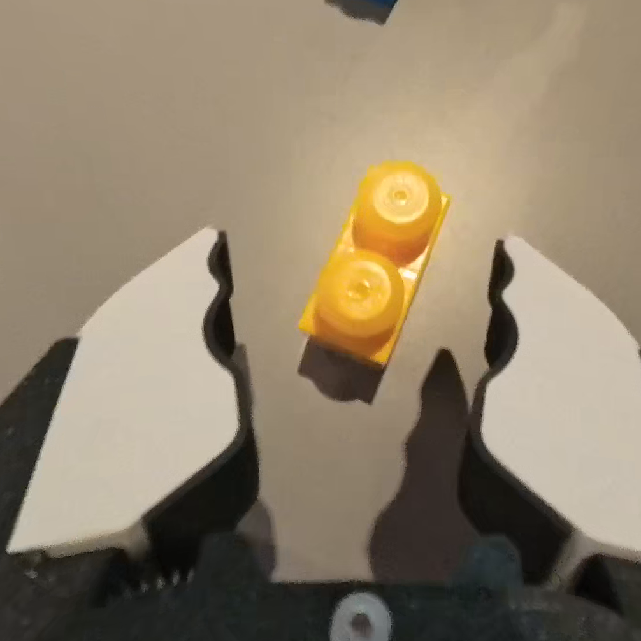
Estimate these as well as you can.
<question>Range to the grey tabletop at (53, 59)?</question>
<answer>23.5 cm</answer>
<question>Which of the yellow two-stud plastic block at (374, 274) or the point at (244, 72) is the shorter distance from the camera?</question>
<answer>The yellow two-stud plastic block at (374, 274)</answer>
<question>Depth estimate for the point at (192, 169), please.</question>
<answer>22.2 cm</answer>
<question>Relative to the camera, is the point at (313, 34) farther off than the point at (601, 500)?</question>
<answer>Yes</answer>
<question>How far is the grey tabletop at (53, 59) to the yellow two-stud plastic block at (374, 274)?</question>
<answer>19.3 cm</answer>
<question>Depth of the point at (189, 16) from the viewer?</question>
<answer>23.4 cm</answer>
